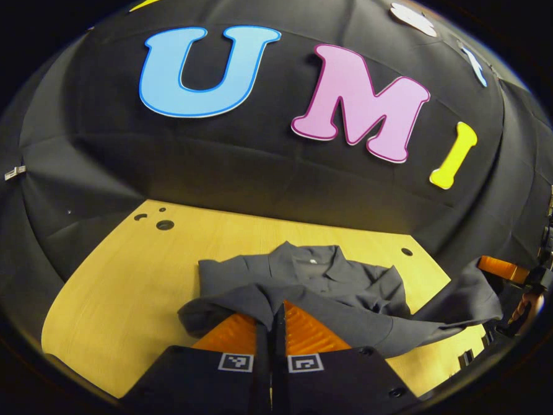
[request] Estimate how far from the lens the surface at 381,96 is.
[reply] 38.0 cm.
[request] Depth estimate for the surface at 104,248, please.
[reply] 35.5 cm.
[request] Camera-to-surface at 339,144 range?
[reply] 46.9 cm.
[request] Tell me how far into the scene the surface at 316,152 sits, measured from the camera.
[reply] 48.7 cm.
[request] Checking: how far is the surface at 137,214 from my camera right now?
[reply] 52.4 cm.
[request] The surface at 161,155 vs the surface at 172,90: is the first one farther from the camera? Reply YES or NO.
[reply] YES.
